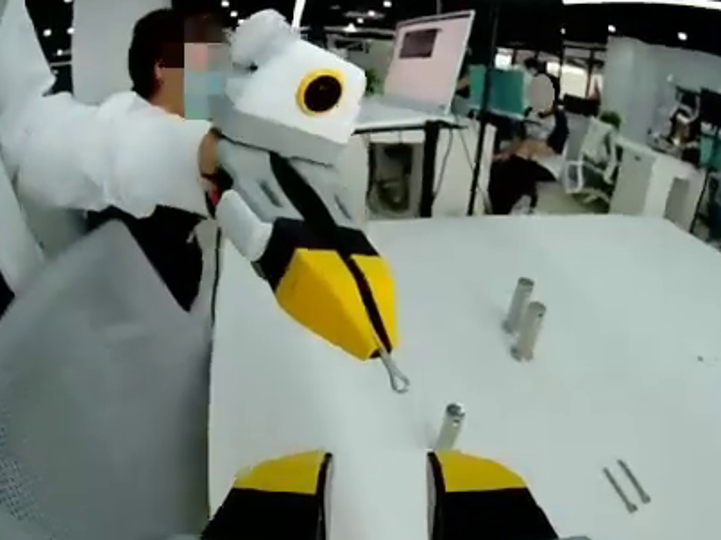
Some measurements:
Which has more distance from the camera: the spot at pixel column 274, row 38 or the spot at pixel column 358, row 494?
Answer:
The spot at pixel column 358, row 494.
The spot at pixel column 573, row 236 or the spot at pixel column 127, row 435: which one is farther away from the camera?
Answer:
The spot at pixel column 573, row 236.
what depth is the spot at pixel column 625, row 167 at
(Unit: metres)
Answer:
2.623 m.
